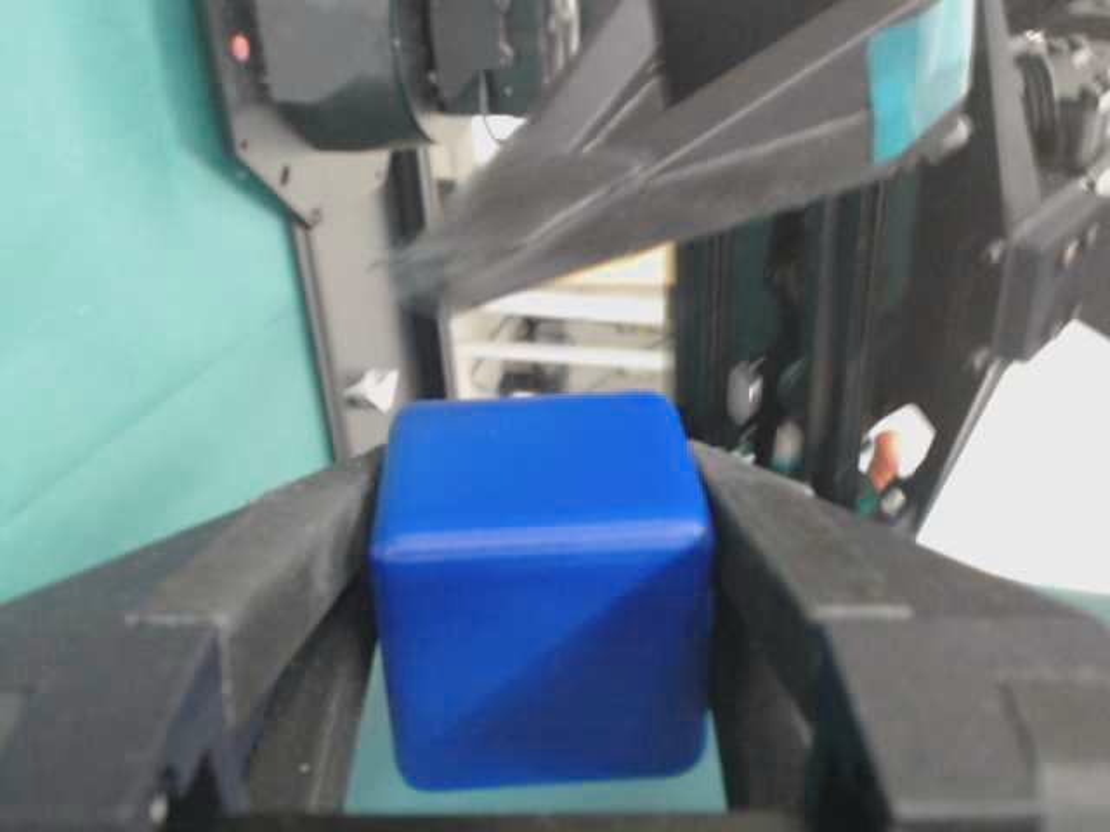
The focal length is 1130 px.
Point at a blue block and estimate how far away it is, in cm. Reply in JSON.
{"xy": [541, 553], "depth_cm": 12.7}
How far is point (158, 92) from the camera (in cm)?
49.6
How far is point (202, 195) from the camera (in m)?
0.533
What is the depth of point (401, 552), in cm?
12.5
